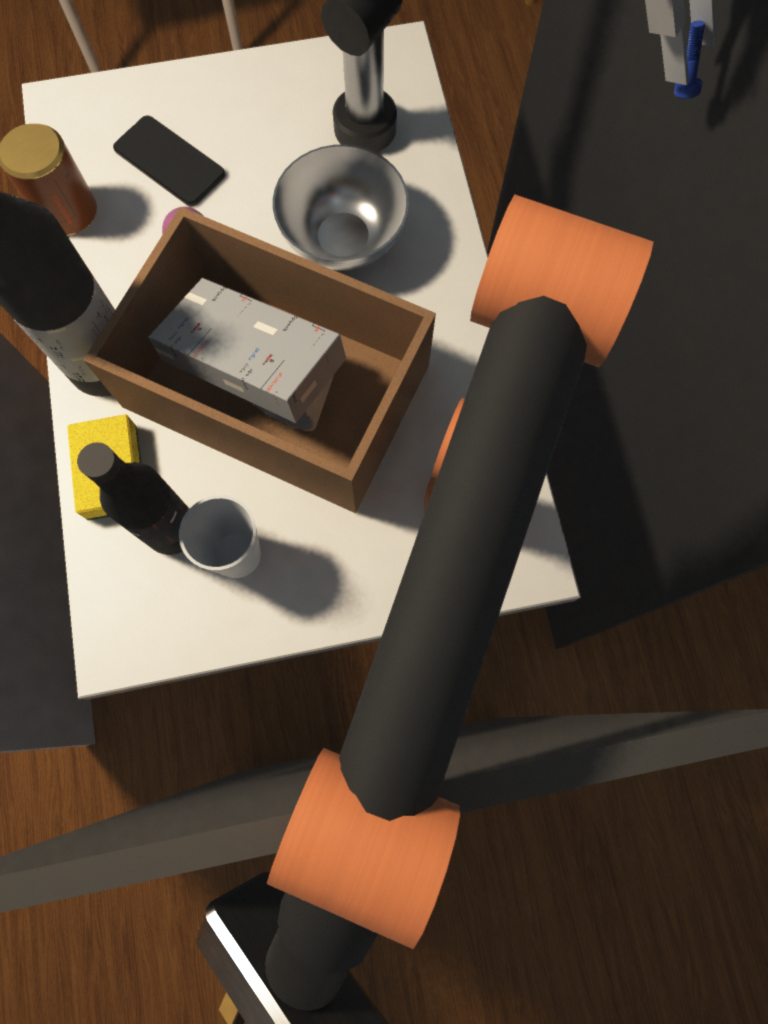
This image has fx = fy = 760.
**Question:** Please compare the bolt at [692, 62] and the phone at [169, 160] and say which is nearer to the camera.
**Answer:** bolt

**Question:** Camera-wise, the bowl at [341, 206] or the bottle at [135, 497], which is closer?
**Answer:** bottle

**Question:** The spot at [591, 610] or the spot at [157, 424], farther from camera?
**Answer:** spot at [591, 610]

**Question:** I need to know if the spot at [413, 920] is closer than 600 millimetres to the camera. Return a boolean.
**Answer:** True

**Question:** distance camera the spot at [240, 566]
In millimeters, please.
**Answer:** 753

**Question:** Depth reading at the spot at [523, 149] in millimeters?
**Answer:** 1258

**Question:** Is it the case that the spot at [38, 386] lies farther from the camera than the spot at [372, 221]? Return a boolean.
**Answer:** True

